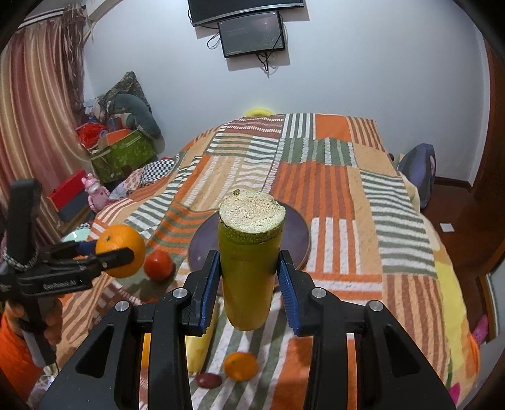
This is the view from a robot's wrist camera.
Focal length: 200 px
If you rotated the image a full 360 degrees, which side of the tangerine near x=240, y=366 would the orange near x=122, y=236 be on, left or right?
left
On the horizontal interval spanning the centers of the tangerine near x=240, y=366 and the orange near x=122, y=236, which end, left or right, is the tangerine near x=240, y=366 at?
right
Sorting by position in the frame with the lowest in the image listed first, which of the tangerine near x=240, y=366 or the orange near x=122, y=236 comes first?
the tangerine
